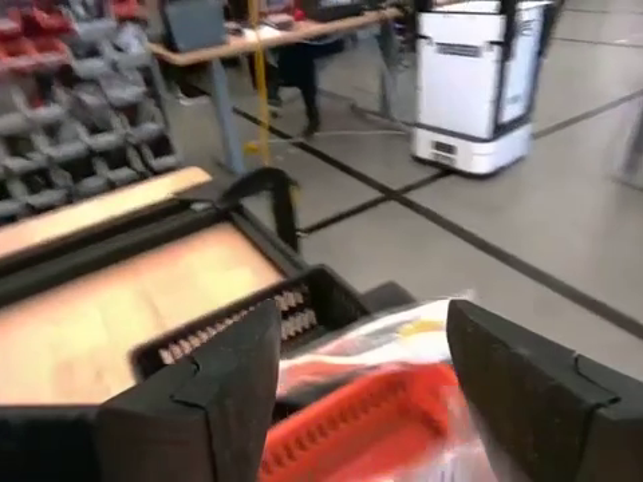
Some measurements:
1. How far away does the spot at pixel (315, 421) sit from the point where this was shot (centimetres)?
23.0 centimetres
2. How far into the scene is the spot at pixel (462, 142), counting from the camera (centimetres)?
222.6 centimetres
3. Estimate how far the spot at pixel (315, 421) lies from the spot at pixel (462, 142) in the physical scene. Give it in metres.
2.209 metres
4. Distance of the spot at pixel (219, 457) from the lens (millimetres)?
62 millimetres
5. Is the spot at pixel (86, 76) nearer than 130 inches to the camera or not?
yes
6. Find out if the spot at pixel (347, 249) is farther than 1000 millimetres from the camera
yes
